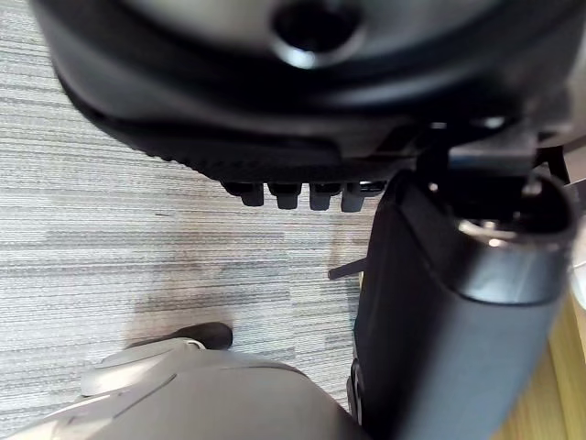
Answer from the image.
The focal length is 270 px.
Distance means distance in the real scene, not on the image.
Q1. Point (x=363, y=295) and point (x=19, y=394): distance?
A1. 61.5 centimeters

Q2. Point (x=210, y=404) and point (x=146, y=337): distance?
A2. 48.8 centimeters

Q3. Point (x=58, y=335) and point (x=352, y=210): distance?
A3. 54.6 centimeters

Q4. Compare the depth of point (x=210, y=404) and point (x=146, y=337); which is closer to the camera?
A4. point (x=210, y=404)

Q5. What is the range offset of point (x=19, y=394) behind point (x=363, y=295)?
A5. 34.3 centimeters

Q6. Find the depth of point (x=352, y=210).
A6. 13.3 centimeters

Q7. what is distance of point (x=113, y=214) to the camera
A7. 48.6 centimeters

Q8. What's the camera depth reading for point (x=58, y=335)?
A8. 43.5 centimeters

